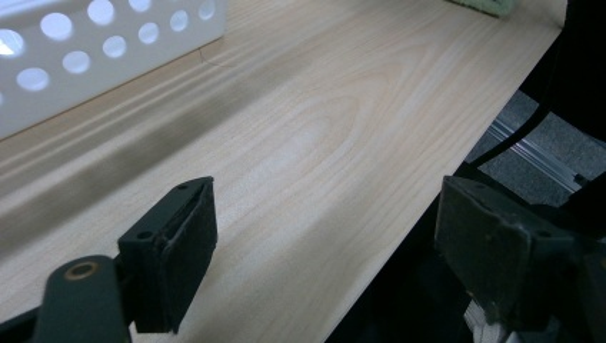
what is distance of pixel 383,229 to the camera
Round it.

About 13 cm from the camera.

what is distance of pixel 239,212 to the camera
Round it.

About 12 cm from the camera.

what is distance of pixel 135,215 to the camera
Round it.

About 11 cm from the camera.

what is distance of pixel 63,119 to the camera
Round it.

About 13 cm from the camera.

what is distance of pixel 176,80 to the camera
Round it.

About 15 cm from the camera.

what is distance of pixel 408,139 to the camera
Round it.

About 16 cm from the camera.

